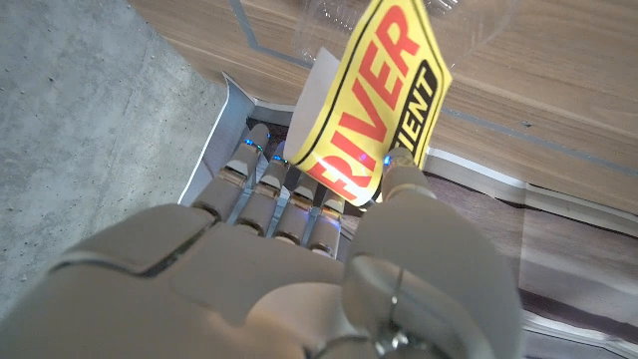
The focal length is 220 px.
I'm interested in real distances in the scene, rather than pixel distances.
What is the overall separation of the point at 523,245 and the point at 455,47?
0.461 metres

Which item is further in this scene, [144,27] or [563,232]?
[563,232]

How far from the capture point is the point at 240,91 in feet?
1.789

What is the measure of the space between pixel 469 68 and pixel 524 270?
17.22 inches

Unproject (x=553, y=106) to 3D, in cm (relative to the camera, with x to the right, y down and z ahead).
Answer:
(27.5, -8.4, 25.4)

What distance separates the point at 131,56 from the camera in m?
0.406

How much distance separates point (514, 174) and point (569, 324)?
11.21 inches

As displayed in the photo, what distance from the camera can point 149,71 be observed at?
0.452 meters

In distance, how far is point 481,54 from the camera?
0.727ft

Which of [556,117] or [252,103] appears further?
[252,103]

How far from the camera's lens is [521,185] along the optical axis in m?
0.506

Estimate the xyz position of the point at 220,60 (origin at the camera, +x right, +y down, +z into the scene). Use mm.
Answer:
(-193, -237, 454)

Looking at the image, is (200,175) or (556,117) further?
(200,175)

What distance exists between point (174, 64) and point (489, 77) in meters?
0.603

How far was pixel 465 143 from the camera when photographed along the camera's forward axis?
422mm

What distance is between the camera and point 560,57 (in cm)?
19.6

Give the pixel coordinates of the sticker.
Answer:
[374,105]

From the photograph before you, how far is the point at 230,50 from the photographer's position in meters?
0.400
